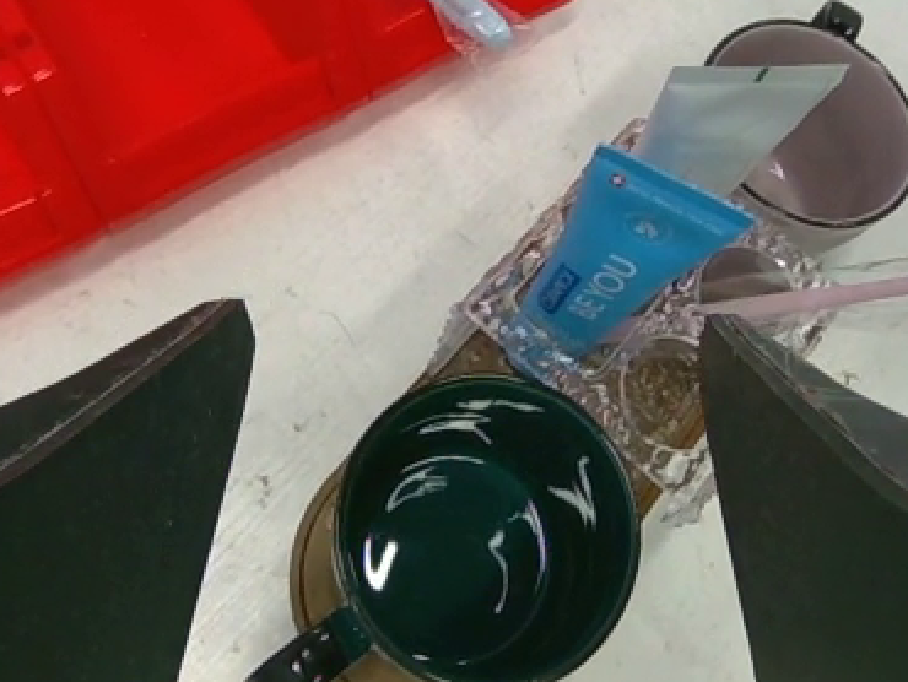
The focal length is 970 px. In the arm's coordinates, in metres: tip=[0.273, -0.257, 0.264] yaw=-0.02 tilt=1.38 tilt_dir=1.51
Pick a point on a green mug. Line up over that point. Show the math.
Green mug: pixel (484, 509)
Spot straight below the gripper: (366, 533)
Error right in the picture ≈ 0.042 m
Error up in the picture ≈ 0.015 m
Picture right, in the arm's axes = (cos(yaw), sin(yaw)) = (cos(-0.02), sin(-0.02)) = (1.000, -0.020)
Picture up, in the arm's axes = (-sin(yaw), cos(yaw)) = (0.020, 1.000)
Move = error right * picture right + error up * picture up = 0.042 * (1.000, -0.020) + 0.015 * (0.020, 1.000) = (0.042, 0.014) m
Target = tip + move = (0.273, -0.257) + (0.042, 0.014) = (0.315, -0.243) m
Distance to move = sqrt(0.042^2 + 0.014^2) = 0.044 m
Lined up before the move (within 0.02 m)? 0.044 >= 0.02, so no
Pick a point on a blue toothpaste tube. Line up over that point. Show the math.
Blue toothpaste tube: pixel (641, 226)
Spot straight below the gripper: (366, 533)
Error right in the picture ≈ 0.062 m
Error up in the picture ≈ 0.070 m
Picture right, in the arm's axes = (cos(yaw), sin(yaw)) = (cos(-0.02), sin(-0.02)) = (1.000, -0.020)
Picture up, in the arm's axes = (-sin(yaw), cos(yaw)) = (0.020, 1.000)
Move = error right * picture right + error up * picture up = 0.062 * (1.000, -0.020) + 0.070 * (0.020, 1.000) = (0.063, 0.069) m
Target = tip + move = (0.273, -0.257) + (0.063, 0.069) = (0.336, -0.188) m
Distance to move = sqrt(0.063^2 + 0.069^2) = 0.093 m
Lined up before the move (within 0.02 m)? 0.093 >= 0.02, so no
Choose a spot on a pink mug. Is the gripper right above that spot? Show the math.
Pink mug: pixel (842, 170)
Spot straight below the gripper: (366, 533)
Error right in the picture ≈ 0.182 m
Error up in the picture ≈ 0.152 m
Picture right, in the arm's axes = (cos(yaw), sin(yaw)) = (cos(-0.02), sin(-0.02)) = (1.000, -0.020)
Picture up, in the arm's axes = (-sin(yaw), cos(yaw)) = (0.020, 1.000)
Move = error right * picture right + error up * picture up = 0.182 * (1.000, -0.020) + 0.152 * (0.020, 1.000) = (0.185, 0.148) m
Target = tip + move = (0.273, -0.257) + (0.185, 0.148) = (0.458, -0.109) m
Distance to move = sqrt(0.185^2 + 0.148^2) = 0.237 m
Lined up (within 0.02 m)? 0.237 >= 0.02, so no
